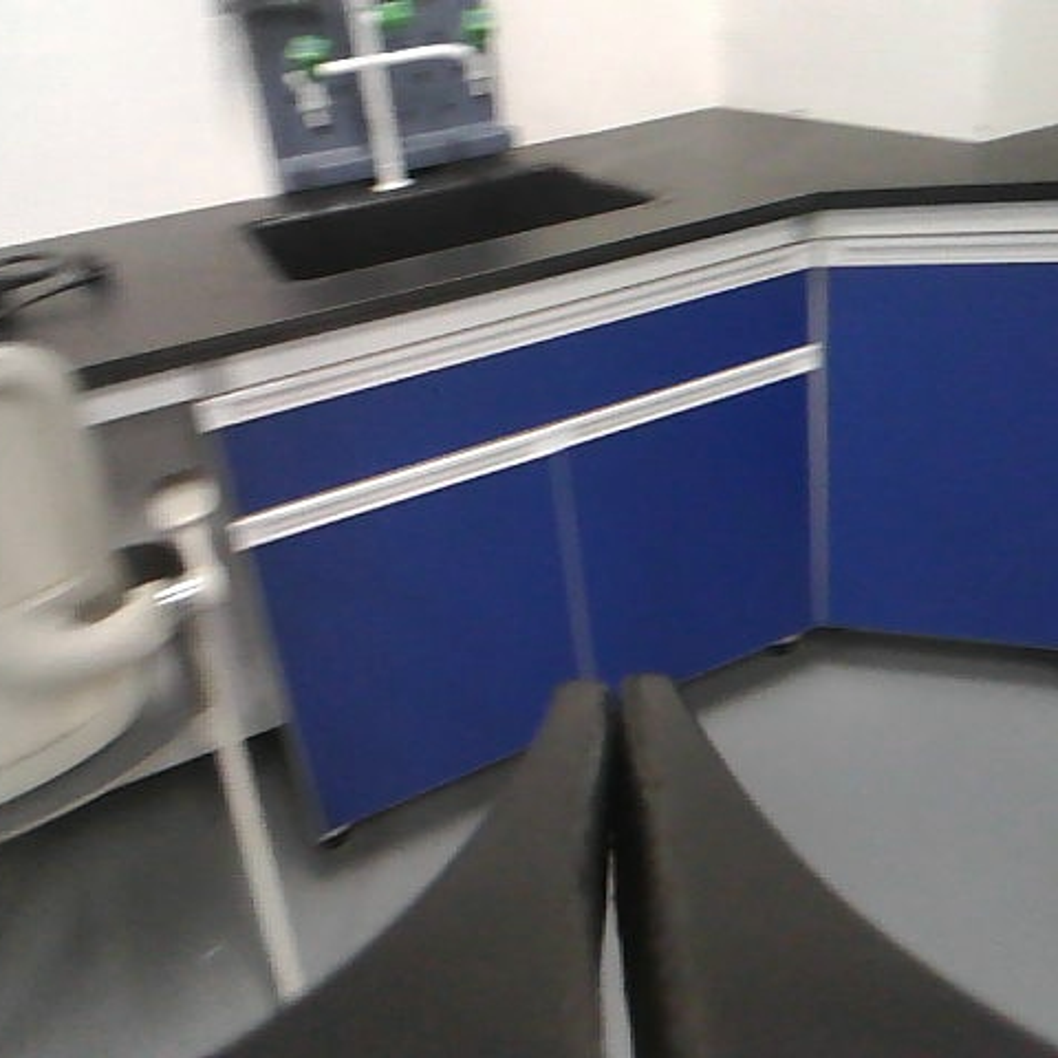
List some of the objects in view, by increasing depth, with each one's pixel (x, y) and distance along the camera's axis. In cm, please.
1. blue kitchen cabinet: [278, 457], 119.7 cm
2. blue kitchen cabinet: [422, 642], 135.8 cm
3. blue kitchen cabinet: [693, 525], 147.3 cm
4. black sink: [417, 221], 152.1 cm
5. metal faucet: [371, 60], 160.8 cm

